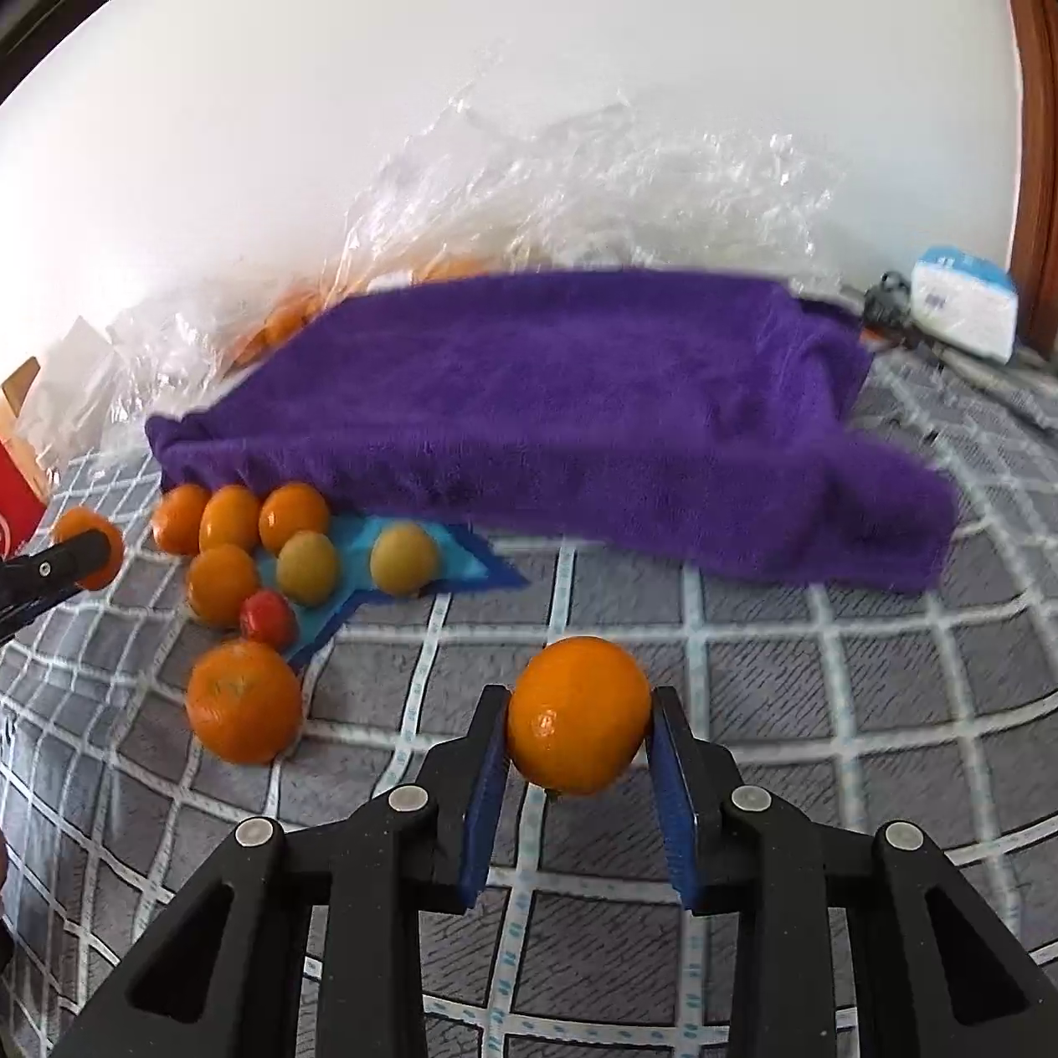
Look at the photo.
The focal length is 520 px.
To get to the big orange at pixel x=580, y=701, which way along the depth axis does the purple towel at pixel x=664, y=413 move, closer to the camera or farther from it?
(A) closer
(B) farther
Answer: A
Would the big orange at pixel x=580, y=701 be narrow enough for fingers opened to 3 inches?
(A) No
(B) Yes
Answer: B
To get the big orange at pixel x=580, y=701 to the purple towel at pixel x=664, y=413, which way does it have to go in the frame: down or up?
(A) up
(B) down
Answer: A
